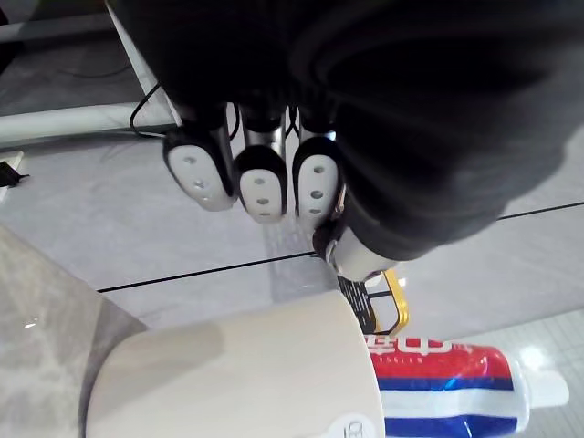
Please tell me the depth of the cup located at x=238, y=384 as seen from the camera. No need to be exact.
Maybe 0.11 metres.
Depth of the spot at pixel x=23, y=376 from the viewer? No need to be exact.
I'd estimate 0.09 metres.
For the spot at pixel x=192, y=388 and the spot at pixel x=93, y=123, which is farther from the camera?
The spot at pixel x=93, y=123 is deeper.
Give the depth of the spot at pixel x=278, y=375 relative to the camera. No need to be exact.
Maybe 0.12 metres.
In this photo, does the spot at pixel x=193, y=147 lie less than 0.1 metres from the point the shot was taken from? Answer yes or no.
Yes.
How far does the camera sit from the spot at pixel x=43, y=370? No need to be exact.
It's roughly 0.10 metres from the lens.
